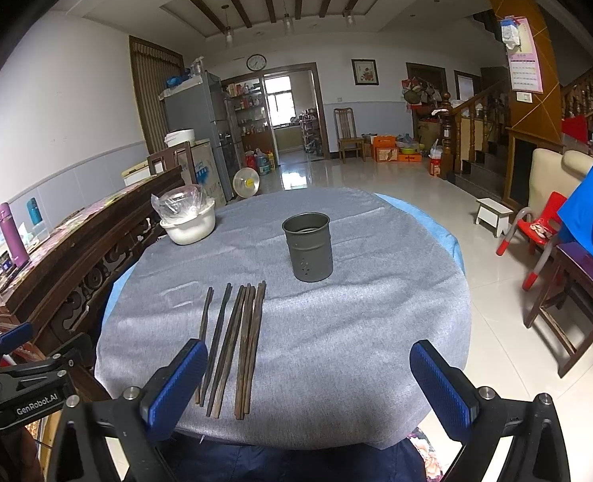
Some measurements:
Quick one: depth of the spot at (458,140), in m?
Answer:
2.32 m
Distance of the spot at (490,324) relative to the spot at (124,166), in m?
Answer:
2.82 m
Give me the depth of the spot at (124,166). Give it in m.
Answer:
1.75 m
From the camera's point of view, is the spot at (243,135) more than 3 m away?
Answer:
yes
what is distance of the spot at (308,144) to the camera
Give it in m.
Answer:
4.72 m
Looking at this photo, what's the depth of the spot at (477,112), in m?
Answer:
2.13 m
